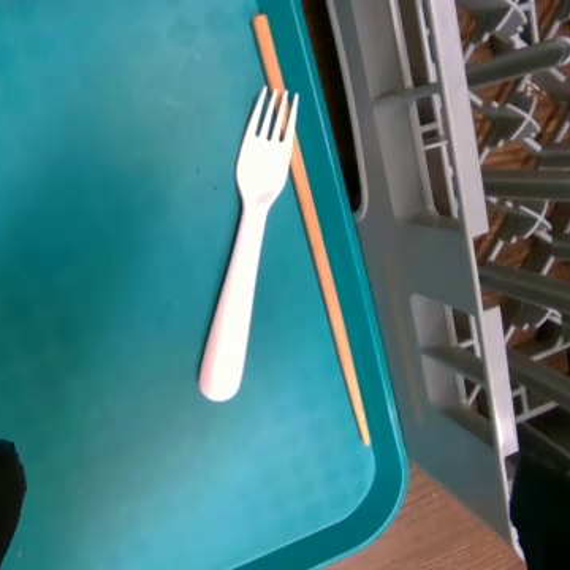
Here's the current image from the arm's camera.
<question>How far is the teal tray located at [2, 135] from the tool's pointing line, up or down, in the wrist camera image? In centimetres, please. No need to be exact.</question>
<answer>The teal tray located at [2, 135] is 3 cm up.</answer>
<question>How far is the wooden chopstick located at [262, 29] displaced vertically from the end effector's aim, in the end effector frame? In centimetres, please. No need to be exact.</question>
<answer>Should be 7 cm up.</answer>
<question>Should the hand be moved left or right to match up with the teal tray located at [2, 135]?</question>
<answer>Left, as far as I can tell.</answer>
<question>The white fork located at [265, 152] relative to the end effector axis, up/down, as seen from the wrist camera? In centimetres, please. No need to be exact.</question>
<answer>Roughly 2 cm up.</answer>
<question>How much reach is still needed along the approach axis to get level with the wooden chopstick located at [262, 29]? In centimetres, please. No need to be exact.</question>
<answer>Around 20 cm to go.</answer>
